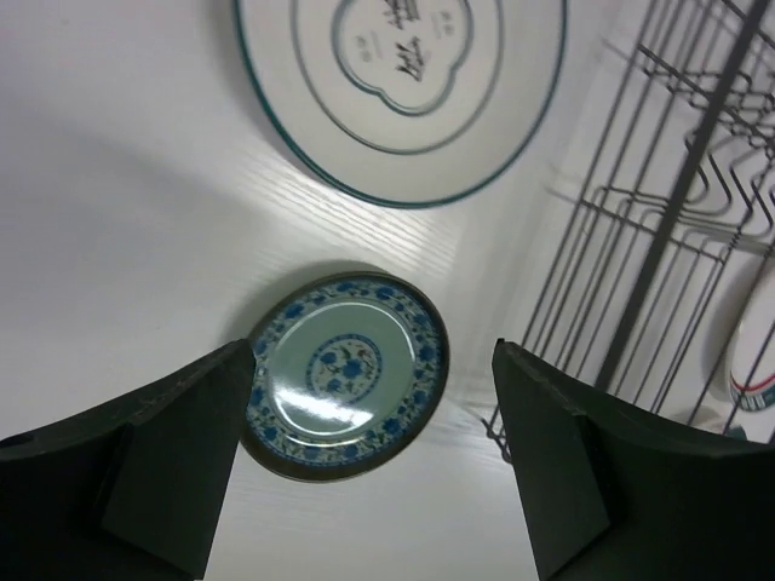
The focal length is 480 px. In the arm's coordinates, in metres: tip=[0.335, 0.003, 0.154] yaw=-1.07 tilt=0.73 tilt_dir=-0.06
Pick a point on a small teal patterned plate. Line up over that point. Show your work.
Small teal patterned plate: pixel (351, 351)
Spot straight below the gripper: (268, 261)
Error right in the image ≈ 0.050 m
Error up in the image ≈ -0.066 m
Image right, in the arm's axes = (cos(yaw), sin(yaw)) = (cos(-1.07), sin(-1.07)) = (0.480, -0.877)
Image up, in the arm's axes = (-sin(yaw), cos(yaw)) = (0.877, 0.480)
Move = error right · image right + error up · image up = 0.050 · (0.480, -0.877) + (-0.066) · (0.877, 0.480) = (-0.034, -0.076) m
New position = tip + move = (0.335, 0.003) + (-0.034, -0.076) = (0.301, -0.073) m
Distance to move = √((-0.034)² + (-0.076)²) = 0.083 m
Lined up before moving (within 0.02 m)? 0.083 ≥ 0.02, so no
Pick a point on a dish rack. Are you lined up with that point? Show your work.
Dish rack: pixel (682, 81)
Spot straight below the gripper: (268, 261)
Error right in the image ≈ 0.327 m
Error up in the image ≈ 0.117 m
Image right, in the arm's axes = (cos(yaw), sin(yaw)) = (cos(-1.07), sin(-1.07)) = (0.480, -0.877)
Image up, in the arm's axes = (-sin(yaw), cos(yaw)) = (0.877, 0.480)
Move = error right · image right + error up · image up = 0.327 · (0.480, -0.877) + 0.117 · (0.877, 0.480) = (0.260, -0.231) m
New position = tip + move = (0.335, 0.003) + (0.260, -0.231) = (0.595, -0.228) m
Distance to move = √(0.260² + (-0.231)²) = 0.348 m
Lined up (within 0.02 m)? 0.348 ≥ 0.02, so no
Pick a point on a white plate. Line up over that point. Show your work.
White plate: pixel (407, 99)
Spot straight below the gripper: (268, 261)
Error right in the image ≈ 0.086 m
Error up in the image ≈ 0.093 m
Image right, in the arm's axes = (cos(yaw), sin(yaw)) = (cos(-1.07), sin(-1.07)) = (0.480, -0.877)
Image up, in the arm's axes = (-sin(yaw), cos(yaw)) = (0.877, 0.480)
Move = error right · image right + error up · image up = 0.086 · (0.480, -0.877) + 0.093 · (0.877, 0.480) = (0.123, -0.031) m
New position = tip + move = (0.335, 0.003) + (0.123, -0.031) = (0.458, -0.028) m
Distance to move = √(0.123² + (-0.031)²) = 0.127 m
Lined up before moving (within 0.02 m)? 0.127 ≥ 0.02, so no
